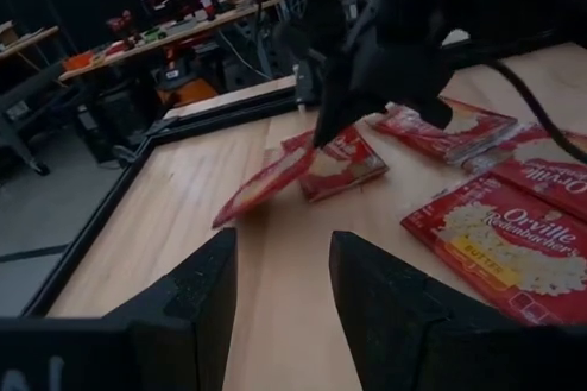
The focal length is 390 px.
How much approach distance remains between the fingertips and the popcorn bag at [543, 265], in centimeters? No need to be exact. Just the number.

15

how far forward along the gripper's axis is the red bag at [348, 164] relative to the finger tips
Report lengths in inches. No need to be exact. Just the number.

14

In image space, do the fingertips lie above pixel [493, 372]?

yes

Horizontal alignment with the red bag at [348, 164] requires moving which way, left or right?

right

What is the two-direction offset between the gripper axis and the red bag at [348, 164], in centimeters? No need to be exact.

11 right, 9 down

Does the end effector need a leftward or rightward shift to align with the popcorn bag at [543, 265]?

right

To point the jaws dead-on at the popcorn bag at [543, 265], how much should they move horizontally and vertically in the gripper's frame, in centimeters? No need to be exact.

21 right, 10 down

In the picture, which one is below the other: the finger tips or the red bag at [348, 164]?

the finger tips

